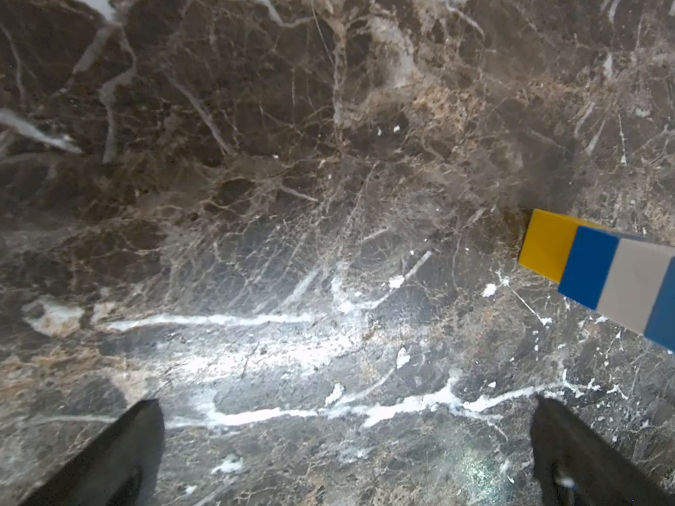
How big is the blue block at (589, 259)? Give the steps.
Actual span ≈ 3.2 cm
Opposite edges: (576, 300), (599, 230)
Apparent span = √((599 - 576)² + (300 - 230)²) = 74 px
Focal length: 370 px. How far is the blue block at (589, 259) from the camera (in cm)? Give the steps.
Distance = focal length × actual span / apparent span = 370 × 3.2 / 74 = 16.0 cm
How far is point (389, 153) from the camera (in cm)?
17.3
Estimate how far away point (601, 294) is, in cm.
16.1
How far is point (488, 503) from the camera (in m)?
0.238
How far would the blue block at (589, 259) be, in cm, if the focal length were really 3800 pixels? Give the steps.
Distance = focal length × actual span / apparent span = 3800 × 3.2 / 74 = 164.3 cm
